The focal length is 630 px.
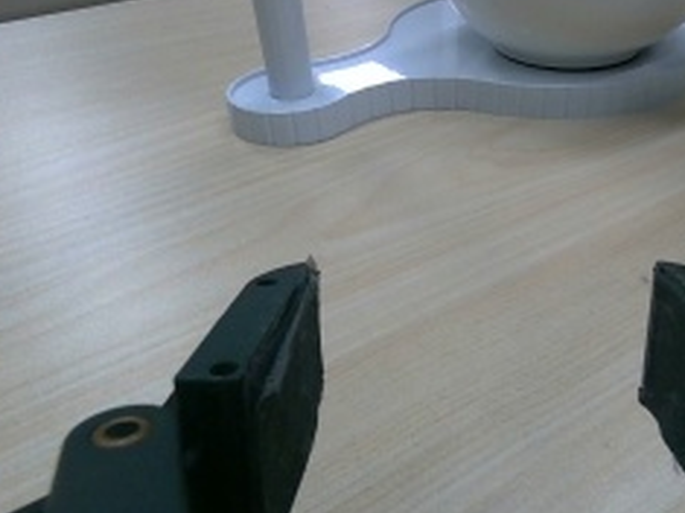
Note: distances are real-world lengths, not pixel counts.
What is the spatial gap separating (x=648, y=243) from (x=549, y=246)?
33 millimetres

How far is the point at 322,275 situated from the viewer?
0.675 feet

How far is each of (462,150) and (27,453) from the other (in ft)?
0.603

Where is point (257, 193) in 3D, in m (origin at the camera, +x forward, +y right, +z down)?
(0.250, -0.031, -0.024)

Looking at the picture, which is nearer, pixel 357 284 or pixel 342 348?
pixel 342 348

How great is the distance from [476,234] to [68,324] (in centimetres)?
13.0

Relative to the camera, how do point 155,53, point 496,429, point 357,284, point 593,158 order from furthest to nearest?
point 155,53 > point 593,158 > point 357,284 > point 496,429

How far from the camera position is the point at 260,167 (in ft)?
0.869

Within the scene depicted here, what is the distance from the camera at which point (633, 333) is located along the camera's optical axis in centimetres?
16.9

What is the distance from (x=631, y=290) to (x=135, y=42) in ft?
1.120

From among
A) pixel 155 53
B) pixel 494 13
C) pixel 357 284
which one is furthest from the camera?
pixel 155 53

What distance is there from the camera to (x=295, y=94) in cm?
28.5

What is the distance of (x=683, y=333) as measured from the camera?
7.3 centimetres

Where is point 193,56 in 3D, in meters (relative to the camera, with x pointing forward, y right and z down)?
(0.379, -0.083, -0.114)

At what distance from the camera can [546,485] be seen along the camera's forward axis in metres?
0.137

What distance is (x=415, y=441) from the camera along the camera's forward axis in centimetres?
15.1

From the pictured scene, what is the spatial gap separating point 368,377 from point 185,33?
0.316m

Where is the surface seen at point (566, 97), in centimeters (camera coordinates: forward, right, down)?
(27.1, 10.0, -7.1)

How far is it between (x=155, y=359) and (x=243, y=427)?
0.116 m

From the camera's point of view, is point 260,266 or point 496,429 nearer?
point 496,429

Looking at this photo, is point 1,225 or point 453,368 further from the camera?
point 1,225

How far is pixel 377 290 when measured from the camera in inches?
7.74

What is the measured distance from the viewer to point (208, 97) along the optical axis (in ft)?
1.076
